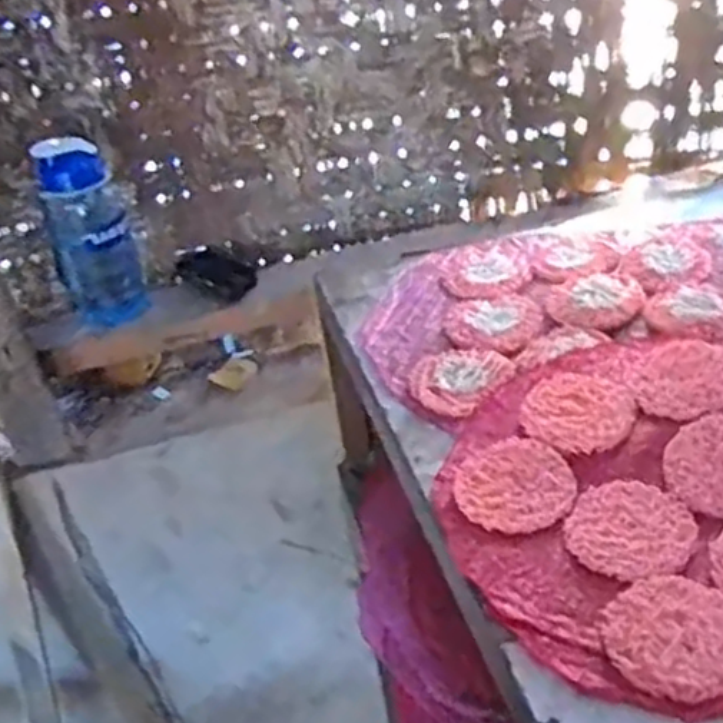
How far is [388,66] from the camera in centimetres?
111.5

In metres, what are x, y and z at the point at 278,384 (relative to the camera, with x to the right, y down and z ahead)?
(-0.099, 0.029, 1.130)

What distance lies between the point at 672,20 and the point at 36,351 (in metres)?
0.845

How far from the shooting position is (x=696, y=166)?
3.949ft

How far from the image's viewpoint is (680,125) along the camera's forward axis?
1184 millimetres

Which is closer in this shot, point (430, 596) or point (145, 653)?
point (430, 596)

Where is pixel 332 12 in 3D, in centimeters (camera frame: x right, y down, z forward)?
(-3.1, -40.1, 107.2)

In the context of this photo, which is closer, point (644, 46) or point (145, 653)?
point (644, 46)

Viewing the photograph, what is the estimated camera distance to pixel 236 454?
114.3 centimetres

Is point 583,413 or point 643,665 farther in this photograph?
point 583,413

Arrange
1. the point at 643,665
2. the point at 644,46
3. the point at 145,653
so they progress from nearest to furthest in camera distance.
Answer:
the point at 643,665 → the point at 644,46 → the point at 145,653

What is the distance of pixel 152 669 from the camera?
1.279 metres

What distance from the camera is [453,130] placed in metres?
1.157

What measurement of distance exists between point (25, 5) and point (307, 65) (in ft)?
0.985

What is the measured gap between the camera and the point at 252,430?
1135 millimetres

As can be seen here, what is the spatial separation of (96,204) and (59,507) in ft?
1.135

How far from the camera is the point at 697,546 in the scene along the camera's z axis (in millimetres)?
547

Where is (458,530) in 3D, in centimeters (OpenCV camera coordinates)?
(6.4, 11.1, 59.2)

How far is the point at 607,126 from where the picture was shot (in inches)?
45.93

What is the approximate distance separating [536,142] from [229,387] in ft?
1.634

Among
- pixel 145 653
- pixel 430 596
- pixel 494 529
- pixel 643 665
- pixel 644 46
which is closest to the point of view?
pixel 643 665

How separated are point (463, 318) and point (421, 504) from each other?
218mm

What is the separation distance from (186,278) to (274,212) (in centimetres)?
13.5
